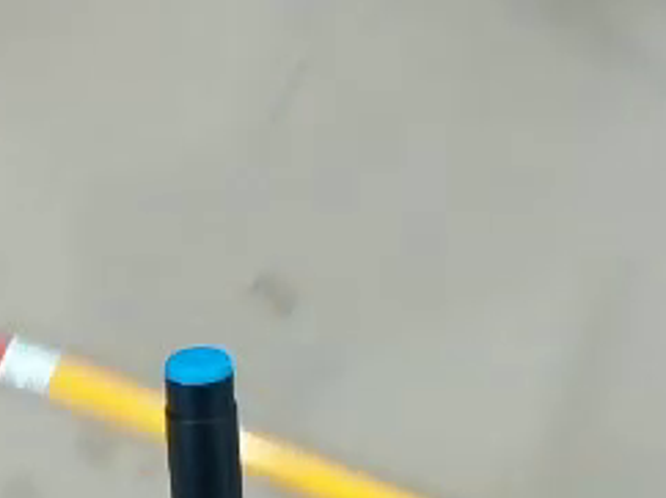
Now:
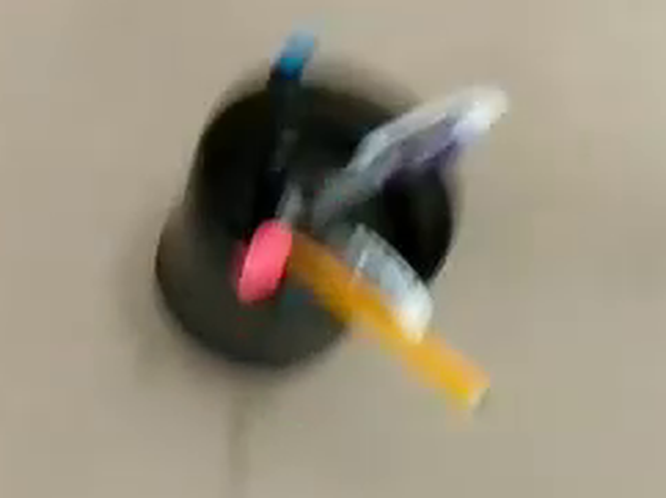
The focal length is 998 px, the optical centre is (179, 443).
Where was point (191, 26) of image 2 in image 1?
out of view
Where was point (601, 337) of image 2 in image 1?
out of view
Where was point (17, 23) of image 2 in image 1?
out of view
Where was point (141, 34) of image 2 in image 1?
out of view
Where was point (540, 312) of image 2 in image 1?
out of view
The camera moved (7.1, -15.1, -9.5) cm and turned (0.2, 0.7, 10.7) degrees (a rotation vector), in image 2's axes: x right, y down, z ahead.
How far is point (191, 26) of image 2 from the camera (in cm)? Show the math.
Same point in image 1: out of view, so can't triangulate
Depth ≈ 38.8 cm
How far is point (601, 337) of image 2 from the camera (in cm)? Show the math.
Same point in image 1: out of view, so can't triangulate
Depth ≈ 40.0 cm
